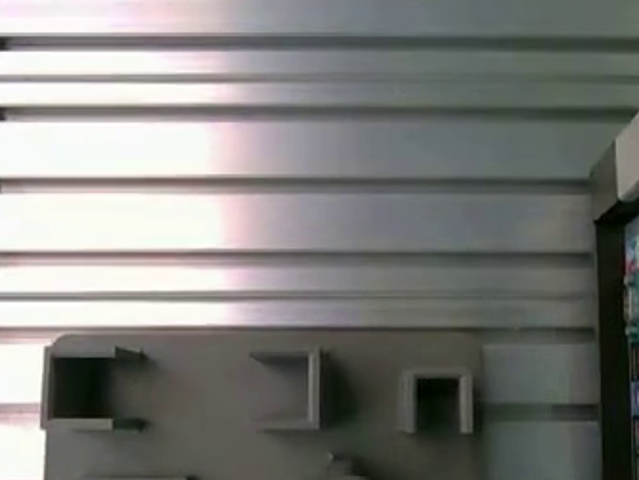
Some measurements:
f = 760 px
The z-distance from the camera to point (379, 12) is 42.8 cm.
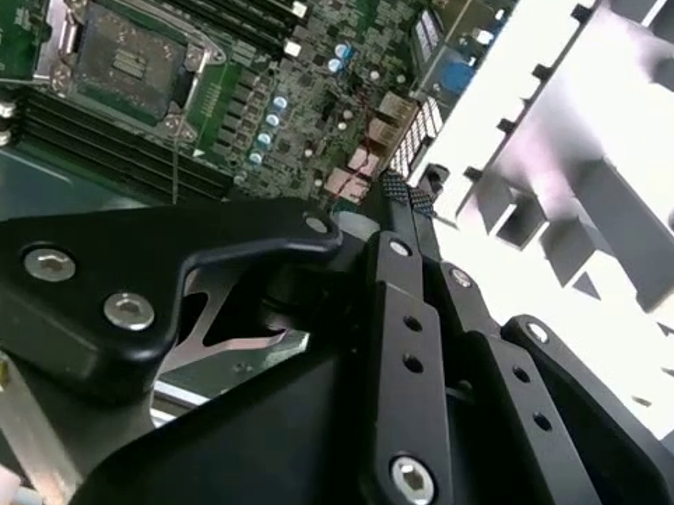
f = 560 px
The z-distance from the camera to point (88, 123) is 35.9 cm.
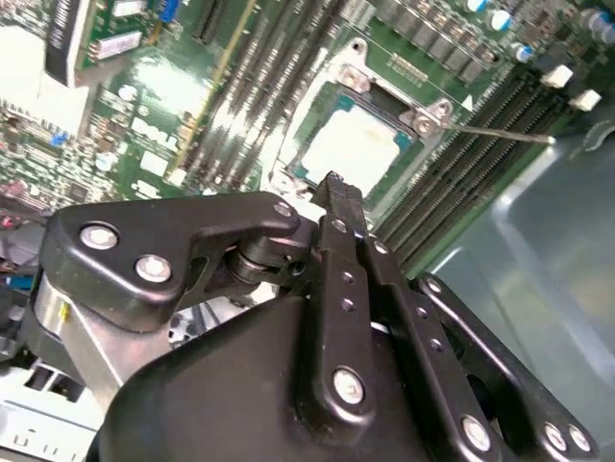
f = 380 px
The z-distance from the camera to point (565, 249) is 17.6 cm.
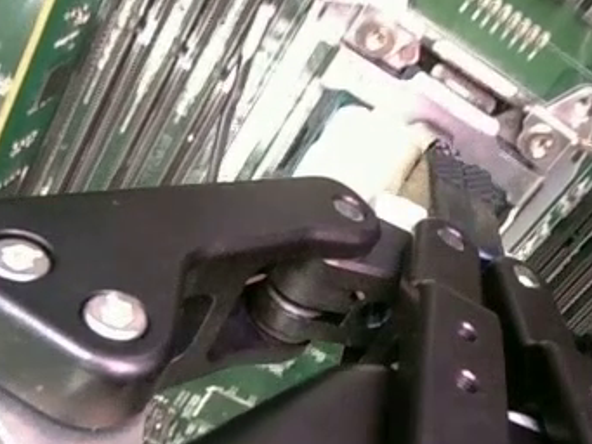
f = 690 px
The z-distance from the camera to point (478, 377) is 8.2 cm.
